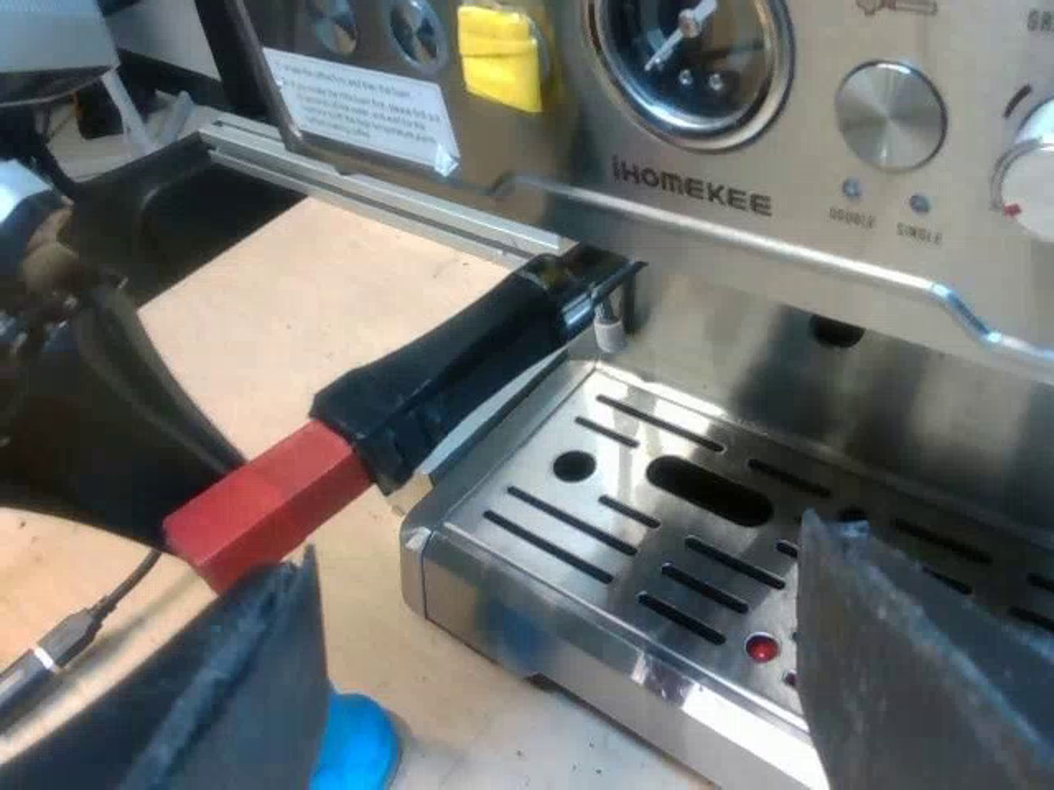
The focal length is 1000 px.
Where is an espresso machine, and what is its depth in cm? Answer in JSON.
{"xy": [825, 173], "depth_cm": 18.8}
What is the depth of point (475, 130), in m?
0.245
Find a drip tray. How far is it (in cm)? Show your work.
Location: (610, 547)
Endpoints: (658, 744), (784, 447)
Span in the image = √((784 - 658)² + (744 - 447)²) = 323 px
Real span ≈ 12.9 cm
Depth = focal length · real span / span in the image = 1000 · 12.9 / 323 = 39.9 cm
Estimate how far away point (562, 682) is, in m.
0.391
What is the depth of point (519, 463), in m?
0.435
